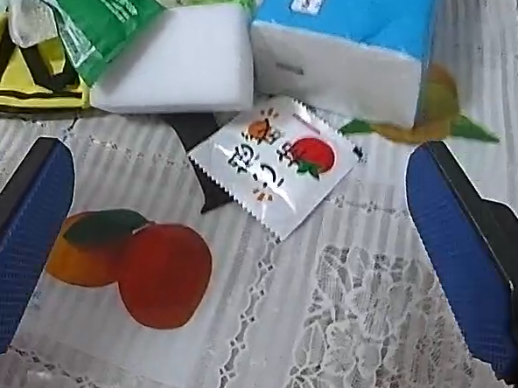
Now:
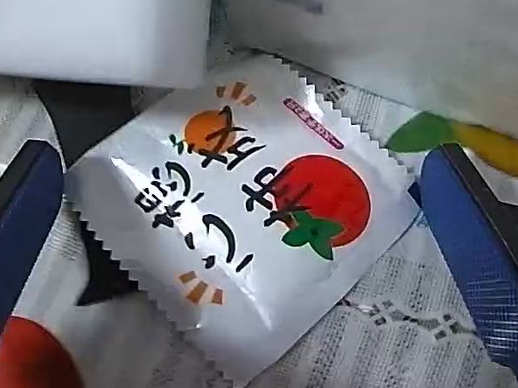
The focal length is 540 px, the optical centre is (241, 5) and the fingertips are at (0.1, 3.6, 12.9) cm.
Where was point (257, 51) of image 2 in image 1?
[276, 93]
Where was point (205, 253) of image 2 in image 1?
[262, 181]
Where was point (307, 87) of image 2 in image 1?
[302, 108]
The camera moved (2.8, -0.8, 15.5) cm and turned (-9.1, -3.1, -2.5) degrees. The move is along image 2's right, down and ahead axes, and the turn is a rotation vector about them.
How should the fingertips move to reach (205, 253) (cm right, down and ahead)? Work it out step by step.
Same point in image 1: (262, 181)
Lens distortion: significant, but it mostly cancels in the depth
With the camera's turn undone = (262, 181) rotated by (9.1, 3.1, 2.5) degrees = (284, 92)
Disparity in y = 92 - 253 = -161 px
Pixels from centre = 92 - 5 = 87 px
Depth = (focal length × move down - pixels from centre × move ahead) / disparity = (540 × (-0.8) - 87 × 15.5) / (-161) = (-432 - 1348.5) / (-161) = -1780.5 / (-161) = 11.1 cm
Right of the camera ≈ -0.8 cm
Down from the camera ≈ 5.5 cm
From the fingertips = (right, down, depth) - fingertips = (-0.8, 5.5, 11.1) - (0.1, 3.6, 12.9) = (-0.9, 1.9, -1.8) cm
Between the fingers? maybe
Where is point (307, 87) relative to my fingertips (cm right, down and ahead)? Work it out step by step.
Same point in image 1: (302, 108)
Lens distortion: too large to triangulate
Depth ≈ 13.5 cm
Right of the camera = (x - centre x) × depth / focal length = (307 - 241) × 13.5 / 540 = 1.6 cm
Down from the camera = (y - centre y) × depth / focal length = (87 - 5) × 13.5 / 540 = 2.0 cm
From the fingertips = (right, down, depth) - fingertips = (1.6, 2.0, 13.5) - (0.1, 3.6, 12.9) = (1.5, -1.6, 0.6) cm
Between the fingers? maybe
